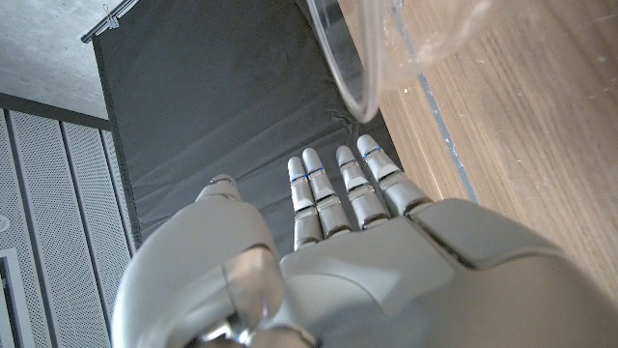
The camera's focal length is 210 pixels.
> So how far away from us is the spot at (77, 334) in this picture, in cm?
Around 100.6 cm.
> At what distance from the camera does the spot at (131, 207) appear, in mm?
Around 728 mm.
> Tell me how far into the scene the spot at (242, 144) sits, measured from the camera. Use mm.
Around 636 mm.
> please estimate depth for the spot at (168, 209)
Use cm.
Around 68.7 cm.
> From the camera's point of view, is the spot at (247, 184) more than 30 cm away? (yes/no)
Yes.
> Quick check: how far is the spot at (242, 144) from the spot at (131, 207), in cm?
Around 45.1 cm.
